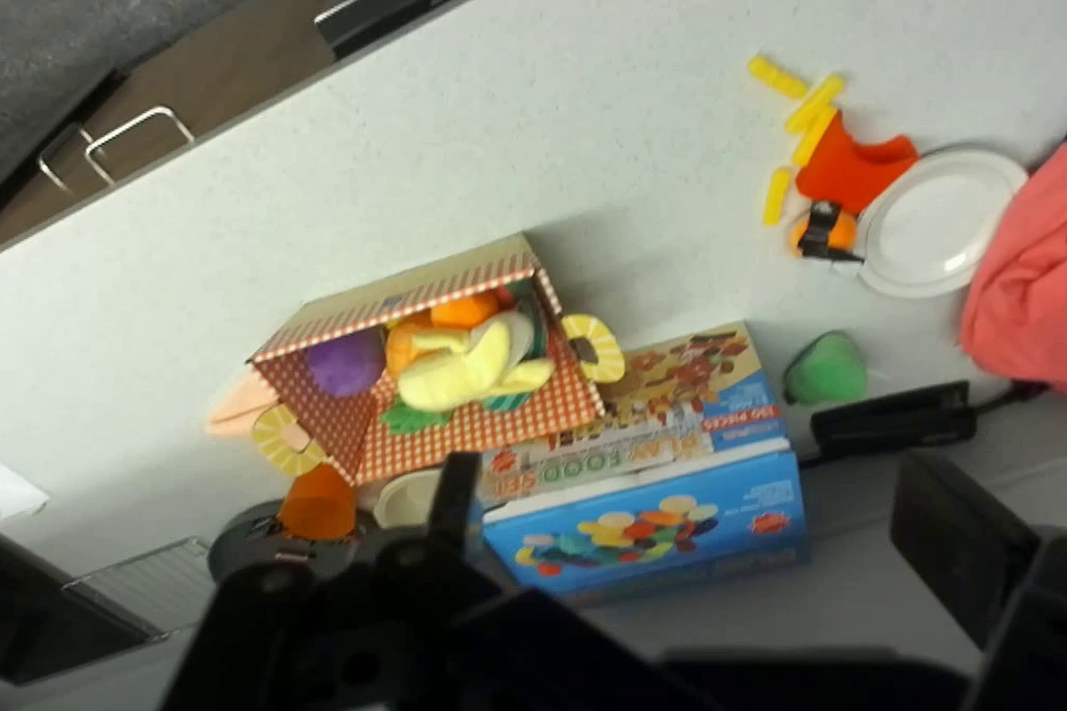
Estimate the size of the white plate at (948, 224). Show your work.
Physical size ≈ 14.4 cm
Edges: (888, 296), (971, 148)
Size in pixels = √((971 - 888)² + (296 - 148)²) = 170 px
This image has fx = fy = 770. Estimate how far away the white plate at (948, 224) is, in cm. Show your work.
Depth = focal length × physical size / size in pixels = 770 × 14.4 / 170 = 65.2 cm
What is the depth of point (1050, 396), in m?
0.83
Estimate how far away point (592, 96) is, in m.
0.61
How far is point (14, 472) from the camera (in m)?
0.88
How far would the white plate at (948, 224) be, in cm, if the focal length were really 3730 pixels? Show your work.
Depth = focal length × physical size / size in pixels = 3730 × 14.4 / 170 = 316.0 cm
